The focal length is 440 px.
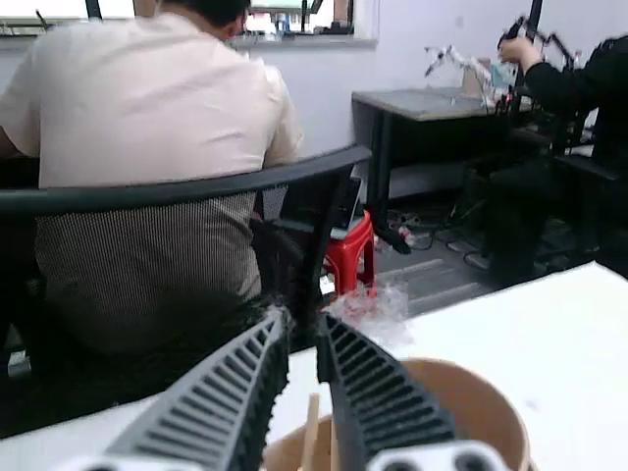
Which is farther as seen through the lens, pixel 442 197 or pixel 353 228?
pixel 442 197

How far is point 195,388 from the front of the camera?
0.307 ft

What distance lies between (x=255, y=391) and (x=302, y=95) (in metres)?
2.133

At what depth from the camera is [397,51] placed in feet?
7.270

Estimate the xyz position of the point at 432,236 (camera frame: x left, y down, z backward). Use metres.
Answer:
(-0.589, 0.001, -2.223)

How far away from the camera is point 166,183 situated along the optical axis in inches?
18.17

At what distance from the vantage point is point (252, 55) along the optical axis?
1952mm

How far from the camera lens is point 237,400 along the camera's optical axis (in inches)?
3.60

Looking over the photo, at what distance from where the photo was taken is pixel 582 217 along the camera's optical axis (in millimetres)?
1551

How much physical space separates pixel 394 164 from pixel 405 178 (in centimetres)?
14.3

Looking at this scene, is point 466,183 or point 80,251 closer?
point 80,251

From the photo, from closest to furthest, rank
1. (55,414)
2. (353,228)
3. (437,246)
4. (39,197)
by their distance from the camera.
1. (39,197)
2. (55,414)
3. (353,228)
4. (437,246)

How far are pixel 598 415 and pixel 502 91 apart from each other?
1890 millimetres

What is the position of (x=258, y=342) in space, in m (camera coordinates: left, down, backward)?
(0.014, 0.027, -0.111)

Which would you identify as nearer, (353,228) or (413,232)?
(353,228)

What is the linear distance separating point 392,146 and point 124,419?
1.997m

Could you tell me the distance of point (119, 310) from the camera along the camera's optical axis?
0.594 metres

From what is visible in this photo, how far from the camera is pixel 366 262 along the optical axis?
1614 mm

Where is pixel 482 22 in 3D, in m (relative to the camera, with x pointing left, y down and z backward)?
(-0.878, -1.127, -2.335)

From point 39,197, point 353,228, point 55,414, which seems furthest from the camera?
point 353,228

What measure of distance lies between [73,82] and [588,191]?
1526 millimetres

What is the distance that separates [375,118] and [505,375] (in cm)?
191.0

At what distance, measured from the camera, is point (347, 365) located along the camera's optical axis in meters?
0.103
